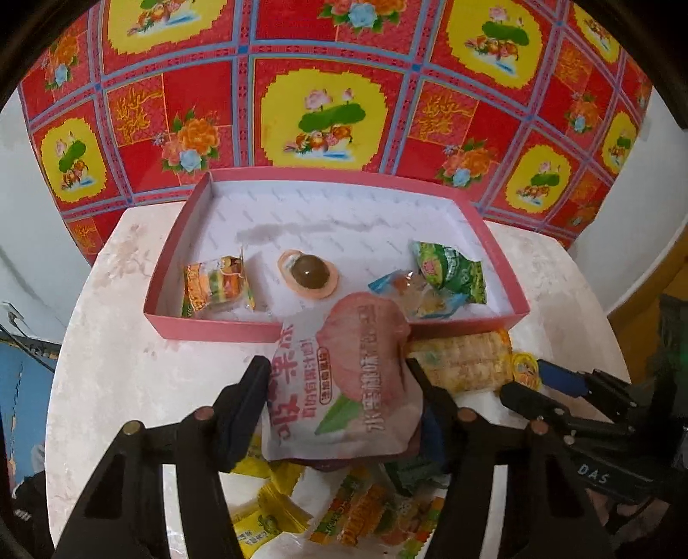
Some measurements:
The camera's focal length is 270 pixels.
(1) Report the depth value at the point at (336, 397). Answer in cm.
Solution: That's 8.8 centimeters.
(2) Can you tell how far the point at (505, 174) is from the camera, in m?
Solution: The camera is 0.251 meters from the point at (505, 174).
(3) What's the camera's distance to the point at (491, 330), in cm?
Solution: Depth: 17.2 centimeters.
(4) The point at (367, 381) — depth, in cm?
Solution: 8.8 centimeters or so.
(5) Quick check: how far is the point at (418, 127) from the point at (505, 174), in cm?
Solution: I get 13.7 centimeters.
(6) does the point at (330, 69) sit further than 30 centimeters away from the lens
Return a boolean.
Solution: False
